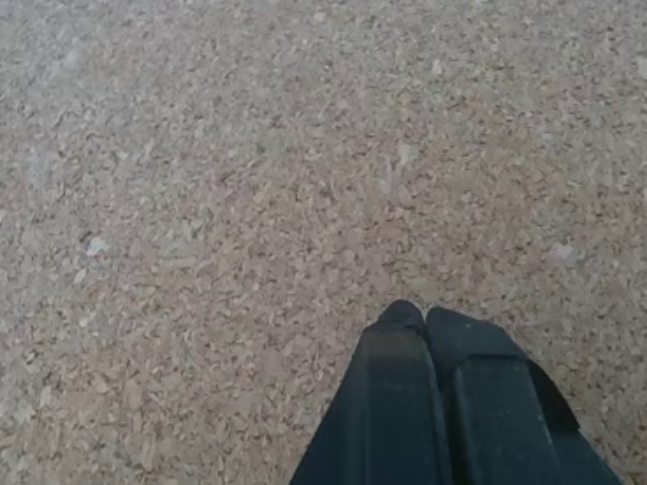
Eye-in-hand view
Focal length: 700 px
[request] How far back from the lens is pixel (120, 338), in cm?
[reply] Approx. 11.9 cm.
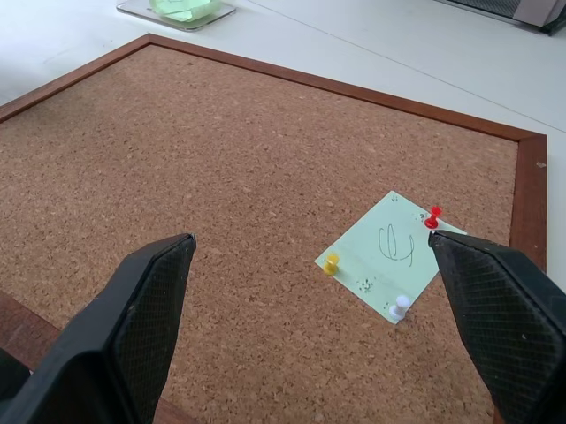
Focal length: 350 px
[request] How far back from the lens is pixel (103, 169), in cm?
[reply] Approx. 22.9 cm.
